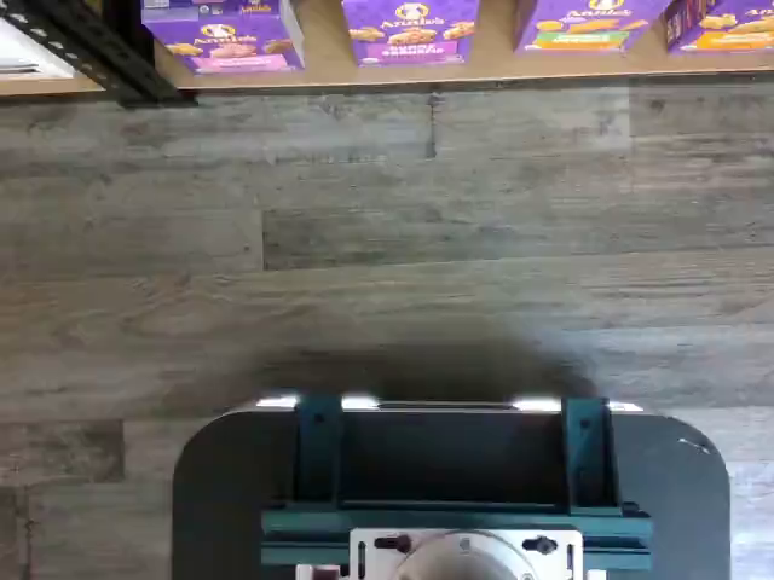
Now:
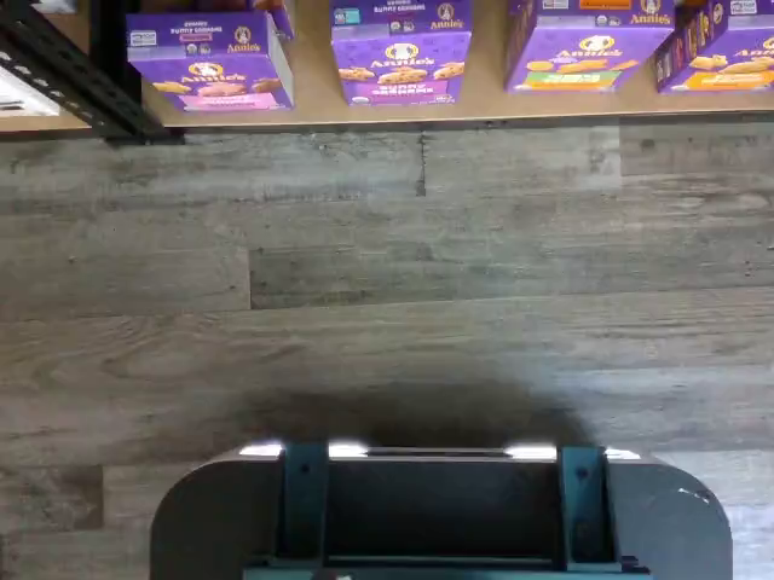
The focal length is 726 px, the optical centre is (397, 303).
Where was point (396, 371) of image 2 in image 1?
[406, 330]
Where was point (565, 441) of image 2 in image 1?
[570, 395]
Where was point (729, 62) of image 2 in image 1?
[739, 21]
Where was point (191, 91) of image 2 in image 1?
[203, 52]
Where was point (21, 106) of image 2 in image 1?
[36, 69]
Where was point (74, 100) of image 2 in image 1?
[88, 63]
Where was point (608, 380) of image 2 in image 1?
[614, 338]
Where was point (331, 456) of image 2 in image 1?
[345, 407]
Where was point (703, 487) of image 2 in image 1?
[703, 437]
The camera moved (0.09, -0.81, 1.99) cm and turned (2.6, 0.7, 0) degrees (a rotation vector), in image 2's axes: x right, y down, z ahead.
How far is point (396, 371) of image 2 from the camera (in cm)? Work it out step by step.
Match in image 1: (406, 330)
Lens distortion: small
Corrected for the turn = (406, 330) rotated by (-2.6, -0.7, 0) degrees = (397, 363)
Disparity in y = 363 - 371 = -8 px, too small to triangulate
Depth ~ 96.8 cm
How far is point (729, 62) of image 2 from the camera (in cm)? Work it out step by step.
Match in image 1: (739, 21)
Lens distortion: small
Corrected for the turn = (739, 21) rotated by (-2.6, -0.7, 0) degrees = (723, 60)
Disparity in x = 723 - 729 = -6 px, too small to triangulate
Depth ~ 82.1 cm
